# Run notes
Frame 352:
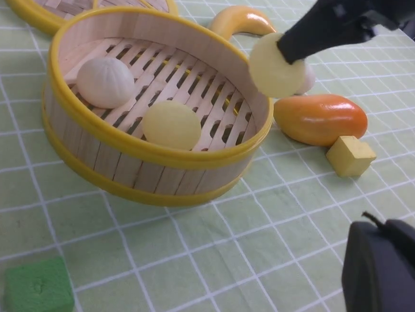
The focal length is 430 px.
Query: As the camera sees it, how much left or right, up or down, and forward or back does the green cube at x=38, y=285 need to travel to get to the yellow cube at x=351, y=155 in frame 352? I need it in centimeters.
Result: 26.8 cm to the right, 7.4 cm up and 22.6 cm forward
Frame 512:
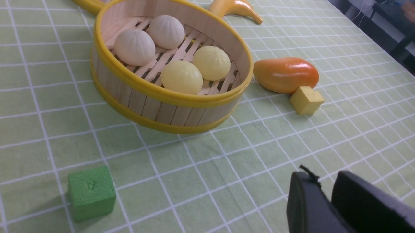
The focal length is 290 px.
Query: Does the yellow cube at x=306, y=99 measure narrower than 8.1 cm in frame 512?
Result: yes
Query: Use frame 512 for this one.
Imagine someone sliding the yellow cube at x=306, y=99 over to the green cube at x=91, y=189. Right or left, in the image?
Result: left
